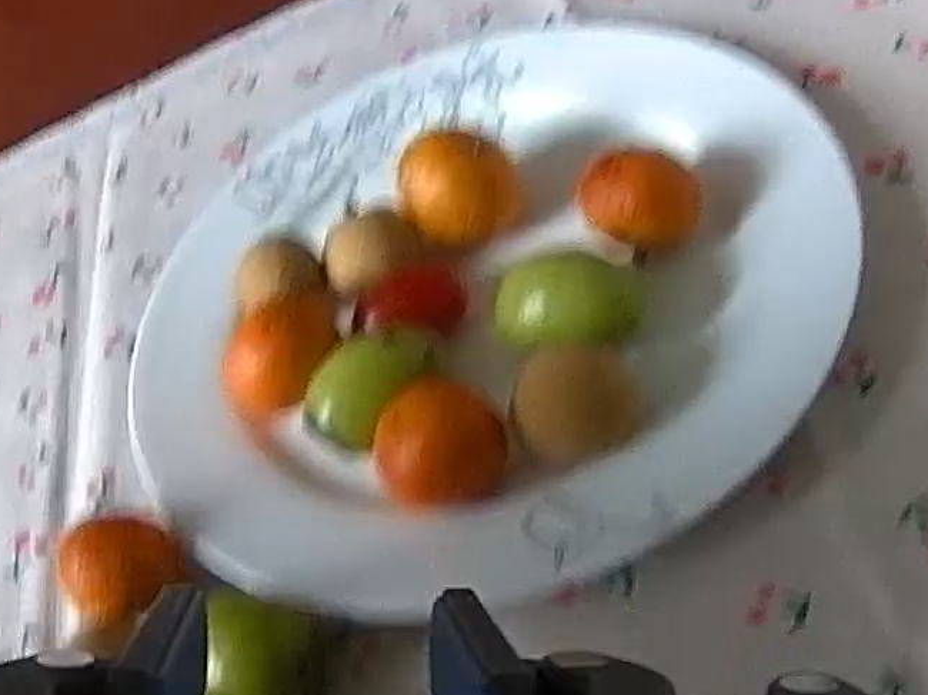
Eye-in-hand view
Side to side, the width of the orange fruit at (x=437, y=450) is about 2.9 cm.
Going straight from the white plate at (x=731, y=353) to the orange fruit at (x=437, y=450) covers 7.2 cm.
